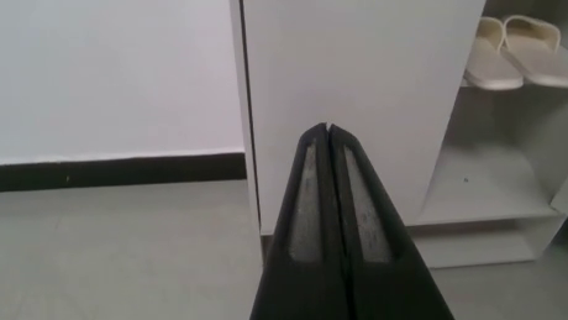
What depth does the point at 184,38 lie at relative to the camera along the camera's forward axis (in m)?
0.74

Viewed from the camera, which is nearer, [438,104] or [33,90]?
[438,104]

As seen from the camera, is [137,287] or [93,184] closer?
[137,287]

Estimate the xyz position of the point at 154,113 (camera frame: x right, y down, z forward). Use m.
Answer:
(-0.267, -0.097, 0.831)

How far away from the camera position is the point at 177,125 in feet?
2.80

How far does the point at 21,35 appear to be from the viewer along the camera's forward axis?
2.346ft

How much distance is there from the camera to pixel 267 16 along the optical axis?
1.395 ft

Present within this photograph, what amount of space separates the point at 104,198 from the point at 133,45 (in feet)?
1.20

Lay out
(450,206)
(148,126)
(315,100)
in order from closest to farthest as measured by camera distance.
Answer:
(315,100) → (450,206) → (148,126)

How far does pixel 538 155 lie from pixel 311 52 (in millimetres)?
546

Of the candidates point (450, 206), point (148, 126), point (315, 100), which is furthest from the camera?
point (148, 126)

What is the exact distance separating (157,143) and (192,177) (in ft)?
0.36

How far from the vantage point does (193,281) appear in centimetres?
77.0

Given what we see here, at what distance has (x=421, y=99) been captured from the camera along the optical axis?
1.685ft

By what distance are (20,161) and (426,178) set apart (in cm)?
83.5

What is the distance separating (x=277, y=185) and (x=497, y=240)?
523mm

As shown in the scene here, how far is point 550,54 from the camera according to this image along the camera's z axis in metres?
0.61

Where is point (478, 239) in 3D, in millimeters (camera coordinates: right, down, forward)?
(401, 163, 818)

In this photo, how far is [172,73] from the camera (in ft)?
2.55

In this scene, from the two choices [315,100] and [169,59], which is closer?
[315,100]

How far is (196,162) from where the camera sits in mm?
908

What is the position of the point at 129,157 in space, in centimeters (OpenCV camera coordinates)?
(-34.2, -0.6, 89.0)

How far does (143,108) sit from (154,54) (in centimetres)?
12.3
